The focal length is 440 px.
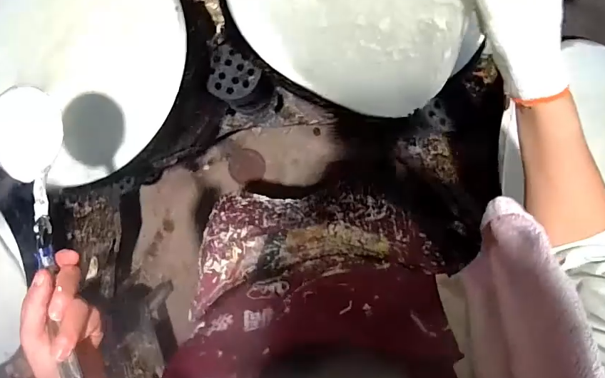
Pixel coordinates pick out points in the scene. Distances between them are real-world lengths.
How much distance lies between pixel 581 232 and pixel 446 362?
0.190 meters

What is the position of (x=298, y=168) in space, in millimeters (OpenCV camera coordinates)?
(-13, -66, 1390)

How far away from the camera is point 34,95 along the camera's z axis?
368mm

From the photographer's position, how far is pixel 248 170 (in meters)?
1.378

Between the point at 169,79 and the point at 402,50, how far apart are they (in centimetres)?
33.3

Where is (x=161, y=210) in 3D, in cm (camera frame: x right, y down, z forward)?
(-45.4, 6.7, 136.7)

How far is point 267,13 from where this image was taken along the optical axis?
54.7cm

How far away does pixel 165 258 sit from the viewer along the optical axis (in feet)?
4.567

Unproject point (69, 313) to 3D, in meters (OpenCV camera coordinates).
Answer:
(-0.180, 0.095, 0.296)

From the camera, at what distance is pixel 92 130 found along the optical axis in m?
0.575

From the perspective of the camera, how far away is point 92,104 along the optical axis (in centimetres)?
56.7

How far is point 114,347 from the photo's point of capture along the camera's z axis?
0.999m

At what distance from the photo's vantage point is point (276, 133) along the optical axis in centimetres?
137.7

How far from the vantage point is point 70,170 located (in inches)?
22.63
